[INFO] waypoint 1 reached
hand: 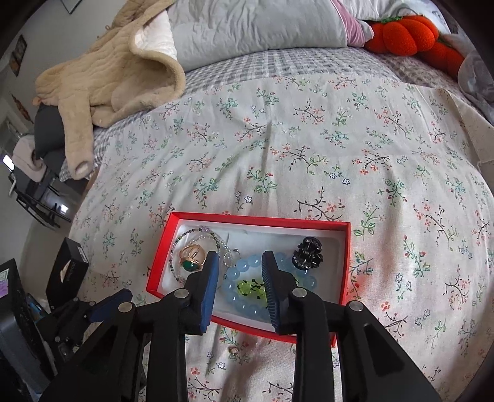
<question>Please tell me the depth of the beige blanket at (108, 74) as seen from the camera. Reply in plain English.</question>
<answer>From the viewpoint of this photo, the beige blanket at (108, 74) is 21.8in away.</answer>
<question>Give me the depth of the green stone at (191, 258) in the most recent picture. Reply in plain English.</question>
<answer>Seen from the camera, the green stone at (191, 258) in the most recent picture lies at a depth of 6.9in.</answer>
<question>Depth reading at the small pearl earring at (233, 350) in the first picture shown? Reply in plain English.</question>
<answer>The z-distance from the camera to the small pearl earring at (233, 350) in the first picture shown is 6.3in.</answer>
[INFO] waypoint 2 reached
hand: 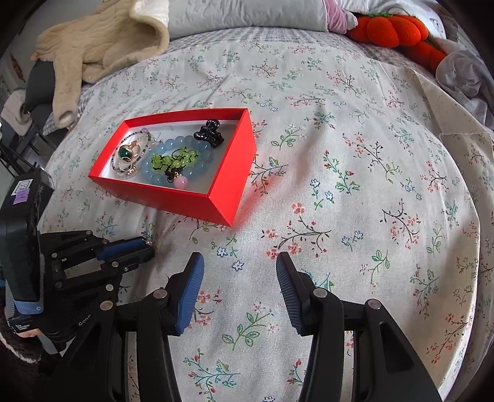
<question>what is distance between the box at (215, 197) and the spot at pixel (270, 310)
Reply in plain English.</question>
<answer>The 3D distance between the box at (215, 197) and the spot at pixel (270, 310) comes to 3.8in.</answer>
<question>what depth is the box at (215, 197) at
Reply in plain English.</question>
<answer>The camera depth at the box at (215, 197) is 5.1in.</answer>
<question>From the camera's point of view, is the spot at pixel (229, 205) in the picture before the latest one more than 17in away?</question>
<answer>no</answer>
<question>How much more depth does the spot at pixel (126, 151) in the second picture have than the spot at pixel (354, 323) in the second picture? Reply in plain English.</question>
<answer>With the spot at pixel (354, 323) in the second picture set to zero depth, the spot at pixel (126, 151) in the second picture sits at 4.8in.</answer>
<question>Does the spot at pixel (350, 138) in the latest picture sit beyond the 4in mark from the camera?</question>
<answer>yes</answer>
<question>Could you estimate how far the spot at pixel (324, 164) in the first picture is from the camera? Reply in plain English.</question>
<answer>The distance between the lens and the spot at pixel (324, 164) in the first picture is 8.8in.</answer>
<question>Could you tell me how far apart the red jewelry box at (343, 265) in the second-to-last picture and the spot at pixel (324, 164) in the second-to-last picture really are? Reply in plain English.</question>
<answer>The estimated distance from the spot at pixel (324, 164) in the second-to-last picture to the red jewelry box at (343, 265) in the second-to-last picture is 5.6in.</answer>
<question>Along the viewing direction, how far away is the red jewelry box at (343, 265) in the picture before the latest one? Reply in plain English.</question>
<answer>The red jewelry box at (343, 265) in the picture before the latest one has a depth from the camera of 4.9in.</answer>
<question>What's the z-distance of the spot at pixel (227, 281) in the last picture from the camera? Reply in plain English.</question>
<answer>By my estimate, the spot at pixel (227, 281) in the last picture is 5.9in from the camera.</answer>
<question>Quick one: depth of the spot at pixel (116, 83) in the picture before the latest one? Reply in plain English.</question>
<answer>In camera coordinates, the spot at pixel (116, 83) in the picture before the latest one has a depth of 23.3in.</answer>
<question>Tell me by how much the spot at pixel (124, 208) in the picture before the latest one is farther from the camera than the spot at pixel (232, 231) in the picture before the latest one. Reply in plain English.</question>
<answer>The spot at pixel (124, 208) in the picture before the latest one is more remote from the camera than the spot at pixel (232, 231) in the picture before the latest one by 5.3in.</answer>
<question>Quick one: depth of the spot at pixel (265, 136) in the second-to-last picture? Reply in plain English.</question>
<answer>The camera sees the spot at pixel (265, 136) in the second-to-last picture at a depth of 12.0in.</answer>
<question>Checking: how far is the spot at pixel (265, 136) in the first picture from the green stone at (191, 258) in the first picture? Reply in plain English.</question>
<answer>A string stretched from the spot at pixel (265, 136) in the first picture to the green stone at (191, 258) in the first picture would measure 9.1in.</answer>
